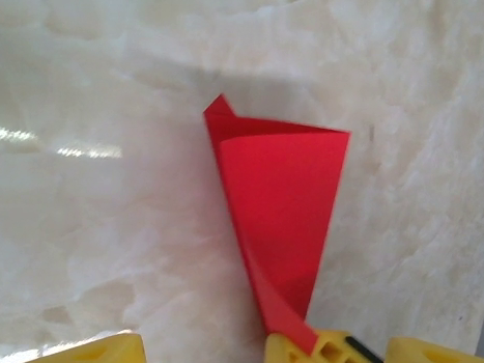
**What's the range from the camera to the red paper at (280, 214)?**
8.0 in

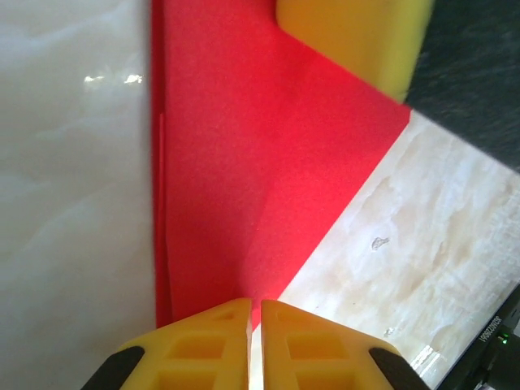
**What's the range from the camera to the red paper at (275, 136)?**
3.4 in

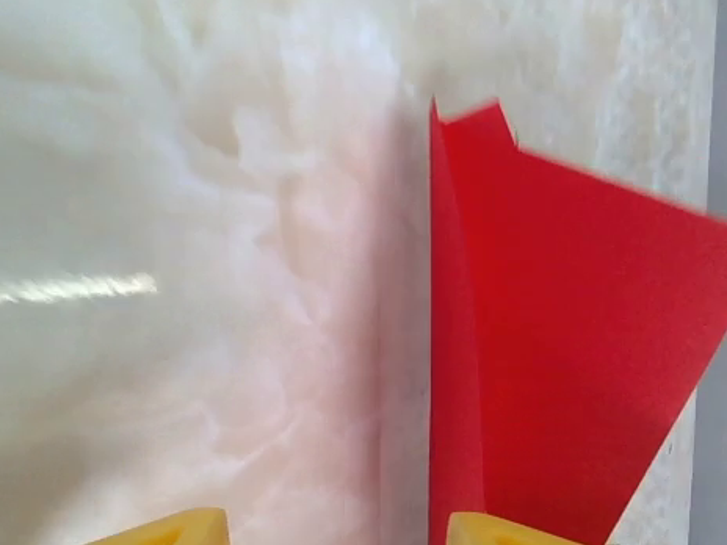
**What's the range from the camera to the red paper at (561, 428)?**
5.7 in

